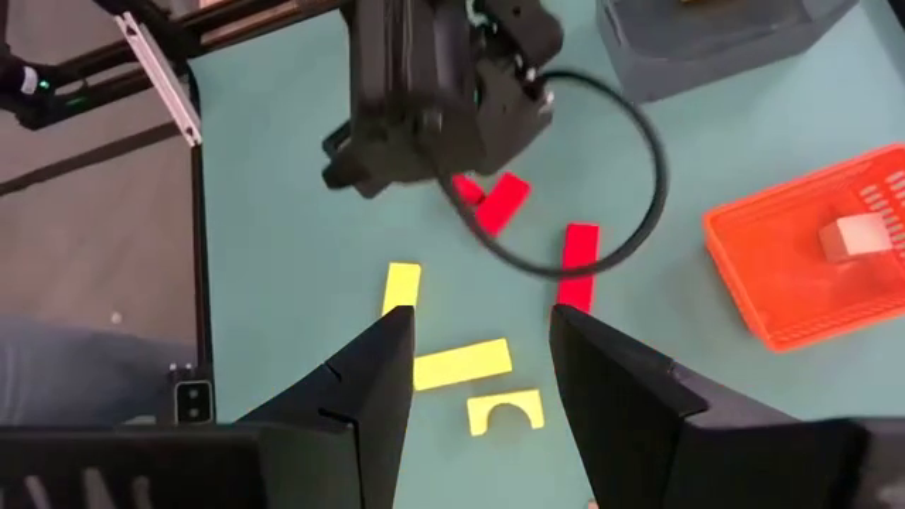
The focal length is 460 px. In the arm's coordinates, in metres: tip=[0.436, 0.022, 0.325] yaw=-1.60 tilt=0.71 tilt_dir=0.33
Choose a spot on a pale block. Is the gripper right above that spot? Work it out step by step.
Pale block: pixel (853, 236)
Going straight down, the gripper lands at: (566, 375)
Error right in the image ~ 0.223 m
Error up in the image ~ 0.100 m
Image right, in the arm's axes = (cos(yaw), sin(yaw)) = (cos(-1.60), sin(-1.60)) = (-0.029, -1.000)
Image up, in the arm's axes = (-sin(yaw), cos(yaw)) = (1.000, -0.029)
Move = error right * image right + error up * image up = 0.223 * (-0.029, -1.000) + 0.100 * (1.000, -0.029) = (0.094, -0.226) m
New position = tip + move = (0.436, 0.022) + (0.094, -0.226) = (0.530, -0.204) m
Length of the move = sqrt(0.094**2 + (-0.226)**2) = 0.245 m
Lined up (within 0.02 m)? 0.245 >= 0.02, so no
